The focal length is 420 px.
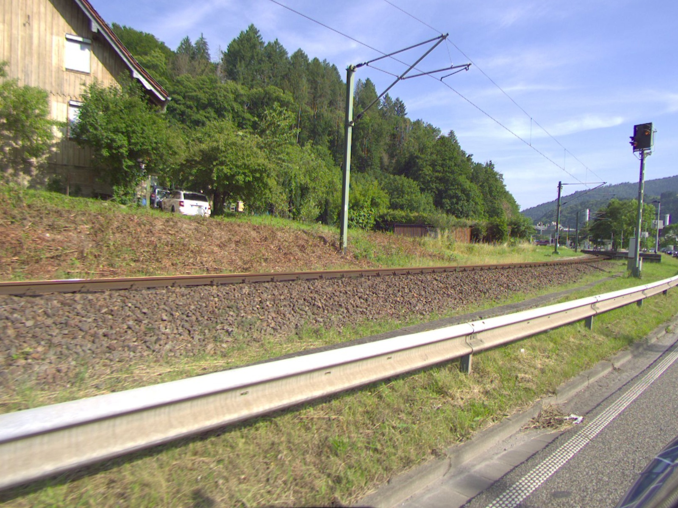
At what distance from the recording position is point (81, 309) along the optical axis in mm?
4757

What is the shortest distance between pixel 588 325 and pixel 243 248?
9703 millimetres

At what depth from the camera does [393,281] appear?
354 inches

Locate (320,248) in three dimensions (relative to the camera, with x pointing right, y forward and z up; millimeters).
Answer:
(-690, 16025, 213)

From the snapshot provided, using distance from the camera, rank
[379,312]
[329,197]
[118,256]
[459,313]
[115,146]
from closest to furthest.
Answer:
1. [379,312]
2. [459,313]
3. [118,256]
4. [115,146]
5. [329,197]

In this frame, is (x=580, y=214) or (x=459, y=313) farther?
(x=580, y=214)

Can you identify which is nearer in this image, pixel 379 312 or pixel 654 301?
pixel 379 312

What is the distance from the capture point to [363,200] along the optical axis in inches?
999

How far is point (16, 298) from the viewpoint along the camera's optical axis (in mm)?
4724

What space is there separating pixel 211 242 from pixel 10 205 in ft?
17.2

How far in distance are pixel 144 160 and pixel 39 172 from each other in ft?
13.7

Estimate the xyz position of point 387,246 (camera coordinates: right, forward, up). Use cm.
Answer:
(231, 2001, 34)

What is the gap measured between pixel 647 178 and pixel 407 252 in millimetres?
10500

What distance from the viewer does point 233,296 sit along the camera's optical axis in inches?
243

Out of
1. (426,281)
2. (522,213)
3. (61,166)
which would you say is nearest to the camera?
(426,281)

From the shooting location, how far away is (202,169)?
68.3 feet

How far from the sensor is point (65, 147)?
16.9m

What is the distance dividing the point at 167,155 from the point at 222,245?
6522mm

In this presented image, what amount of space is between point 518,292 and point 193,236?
9.66 meters

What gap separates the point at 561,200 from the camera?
43.7 m

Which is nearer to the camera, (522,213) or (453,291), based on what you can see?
(453,291)

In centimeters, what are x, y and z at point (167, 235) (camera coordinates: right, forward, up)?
(-517, 1255, 55)

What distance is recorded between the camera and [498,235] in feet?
166
